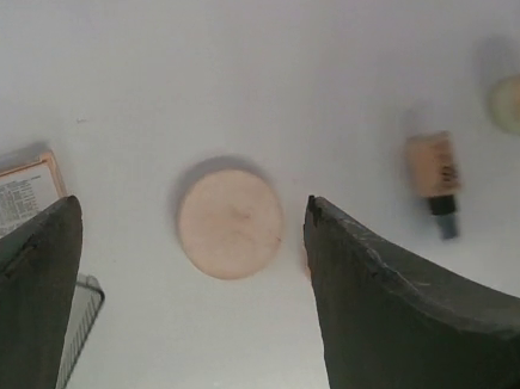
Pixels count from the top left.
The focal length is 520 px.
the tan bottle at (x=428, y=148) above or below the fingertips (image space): Above.
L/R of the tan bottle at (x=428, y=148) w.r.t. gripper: Right.
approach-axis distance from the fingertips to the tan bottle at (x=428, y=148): 19.1 centimeters.
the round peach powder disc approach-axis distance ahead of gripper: 14.2 centimeters.
